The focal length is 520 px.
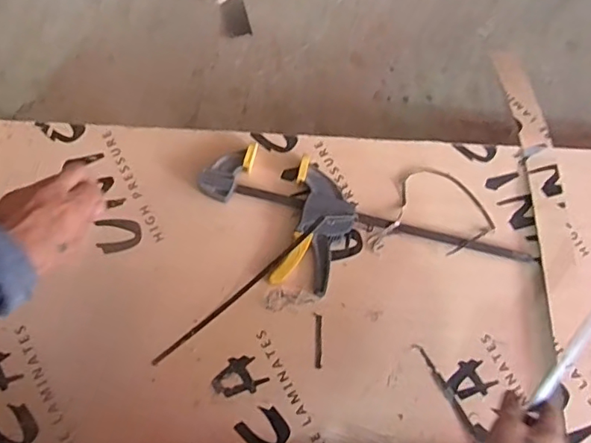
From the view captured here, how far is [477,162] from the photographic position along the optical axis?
769 millimetres

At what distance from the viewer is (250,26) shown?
3.367 feet

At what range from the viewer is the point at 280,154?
74.6 centimetres

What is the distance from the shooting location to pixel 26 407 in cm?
62.7

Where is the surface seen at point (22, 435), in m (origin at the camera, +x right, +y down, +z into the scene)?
(-0.322, 0.251, 0.617)

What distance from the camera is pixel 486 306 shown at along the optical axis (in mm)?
709

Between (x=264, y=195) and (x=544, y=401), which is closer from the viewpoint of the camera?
(x=544, y=401)

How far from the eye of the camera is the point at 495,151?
0.772m

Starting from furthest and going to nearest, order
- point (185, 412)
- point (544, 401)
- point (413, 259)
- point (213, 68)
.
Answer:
point (213, 68) > point (413, 259) > point (185, 412) > point (544, 401)

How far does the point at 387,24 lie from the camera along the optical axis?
3.369 ft

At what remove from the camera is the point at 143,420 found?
0.630 metres

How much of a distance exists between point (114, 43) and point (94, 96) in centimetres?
12.0

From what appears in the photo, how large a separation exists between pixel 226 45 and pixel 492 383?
75.6 centimetres

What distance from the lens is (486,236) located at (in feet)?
2.413

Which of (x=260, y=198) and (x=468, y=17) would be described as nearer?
(x=260, y=198)

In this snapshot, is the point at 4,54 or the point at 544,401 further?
the point at 4,54

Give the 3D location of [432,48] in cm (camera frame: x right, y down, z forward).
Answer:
(26.3, -33.3, 100.8)

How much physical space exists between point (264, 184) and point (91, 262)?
0.250 m

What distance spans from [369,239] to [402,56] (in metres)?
0.461

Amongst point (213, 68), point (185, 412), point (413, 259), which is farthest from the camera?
point (213, 68)

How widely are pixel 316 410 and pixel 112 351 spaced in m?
0.265

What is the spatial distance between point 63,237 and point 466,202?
1.764ft

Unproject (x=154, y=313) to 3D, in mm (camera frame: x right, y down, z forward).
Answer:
(-181, 118, 672)
